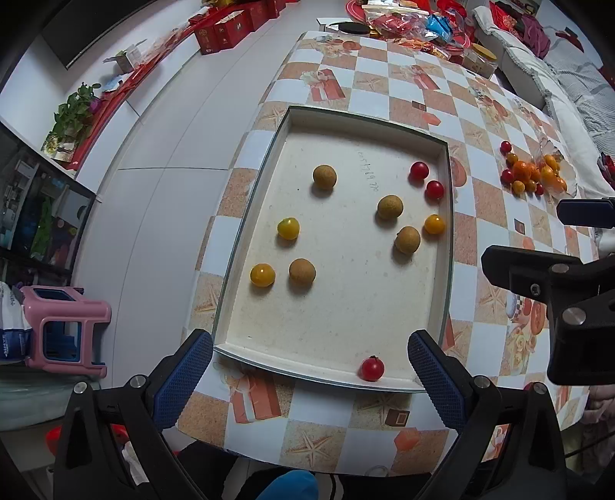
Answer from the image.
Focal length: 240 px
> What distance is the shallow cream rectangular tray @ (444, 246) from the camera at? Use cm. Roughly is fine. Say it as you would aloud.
Twenty-two centimetres
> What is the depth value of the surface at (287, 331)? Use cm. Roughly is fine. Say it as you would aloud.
Twenty-three centimetres
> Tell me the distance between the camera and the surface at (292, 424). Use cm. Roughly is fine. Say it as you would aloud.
Twenty centimetres
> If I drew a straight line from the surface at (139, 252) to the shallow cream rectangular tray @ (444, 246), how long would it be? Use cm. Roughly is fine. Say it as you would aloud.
One hundred twelve centimetres
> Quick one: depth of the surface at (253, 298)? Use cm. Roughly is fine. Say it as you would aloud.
Twenty-three centimetres
